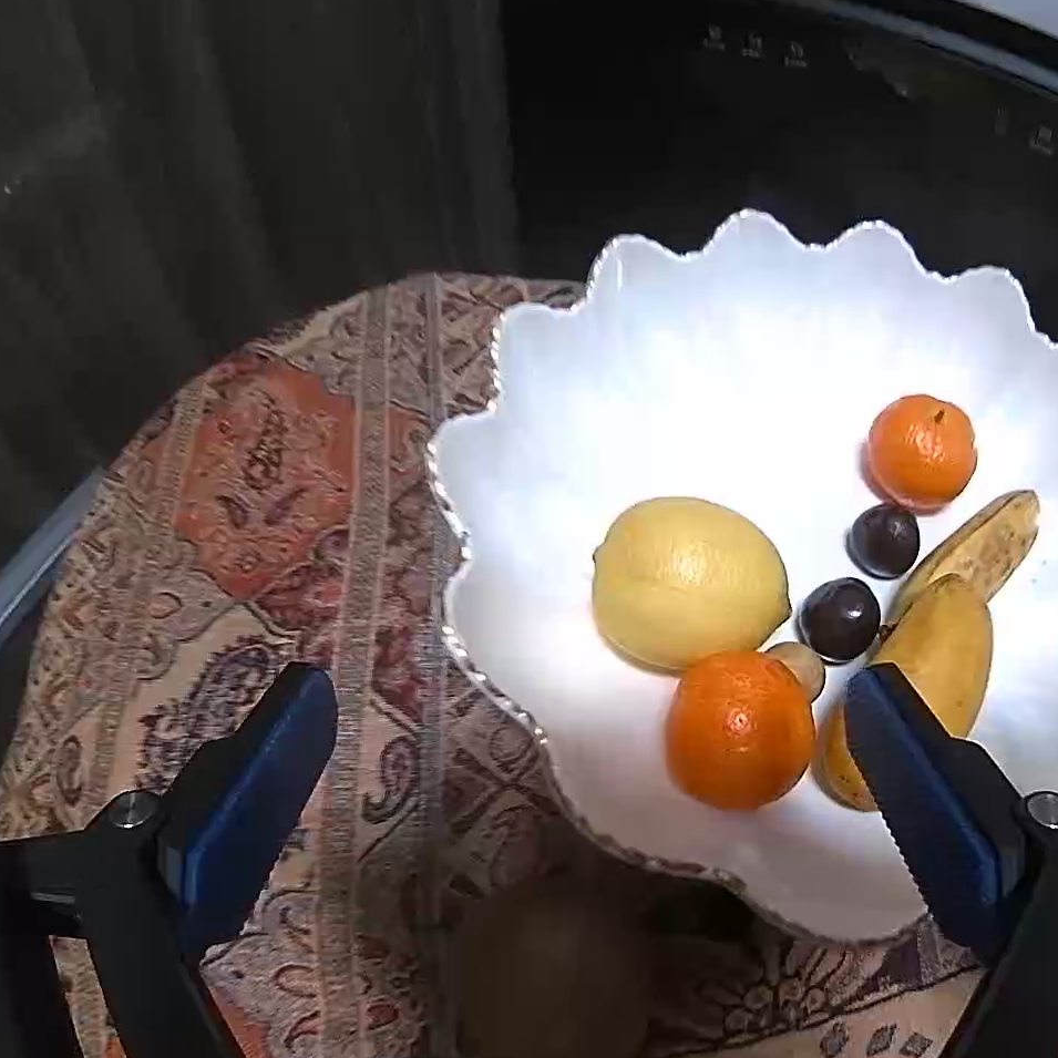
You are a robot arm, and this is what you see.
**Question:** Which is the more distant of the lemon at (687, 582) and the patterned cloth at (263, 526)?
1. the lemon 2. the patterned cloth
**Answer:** 2. the patterned cloth

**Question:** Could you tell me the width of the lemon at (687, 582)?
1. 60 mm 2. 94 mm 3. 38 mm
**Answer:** 1. 60 mm

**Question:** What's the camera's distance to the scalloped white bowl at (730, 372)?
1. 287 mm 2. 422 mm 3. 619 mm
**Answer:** 1. 287 mm

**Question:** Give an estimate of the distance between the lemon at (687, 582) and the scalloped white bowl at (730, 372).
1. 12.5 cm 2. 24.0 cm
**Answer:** 1. 12.5 cm

